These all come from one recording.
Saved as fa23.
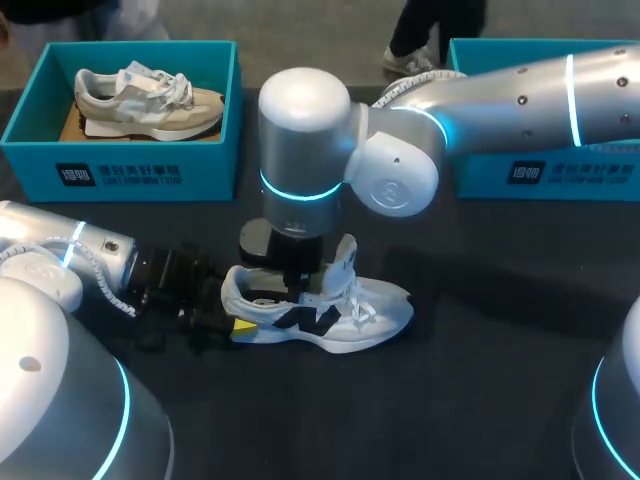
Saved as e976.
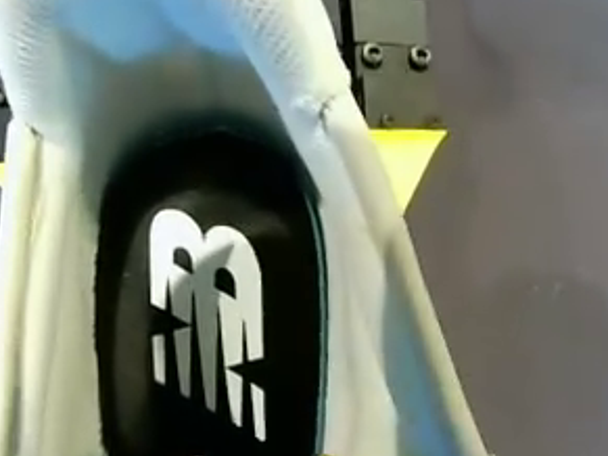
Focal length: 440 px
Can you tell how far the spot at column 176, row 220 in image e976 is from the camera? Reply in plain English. In camera coordinates, the spot at column 176, row 220 in image e976 has a depth of 11.0 centimeters.
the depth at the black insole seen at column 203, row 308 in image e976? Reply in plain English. In camera coordinates, the black insole seen at column 203, row 308 in image e976 has a depth of 10.7 centimeters.
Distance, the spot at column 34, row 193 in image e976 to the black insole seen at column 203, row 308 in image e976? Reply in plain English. The direct distance between the spot at column 34, row 193 in image e976 and the black insole seen at column 203, row 308 in image e976 works out to 5.4 centimeters.
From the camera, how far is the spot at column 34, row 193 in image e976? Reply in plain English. Looking through the camera, the spot at column 34, row 193 in image e976 is about 6.7 centimeters away.
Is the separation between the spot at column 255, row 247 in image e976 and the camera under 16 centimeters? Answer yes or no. yes
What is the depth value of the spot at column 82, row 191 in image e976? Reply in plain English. The camera is separated from the spot at column 82, row 191 in image e976 by 8.5 centimeters.
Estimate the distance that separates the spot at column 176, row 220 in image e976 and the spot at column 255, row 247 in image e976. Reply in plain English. Measured point to point, the spot at column 176, row 220 in image e976 and the spot at column 255, row 247 in image e976 are 2.2 centimeters apart.
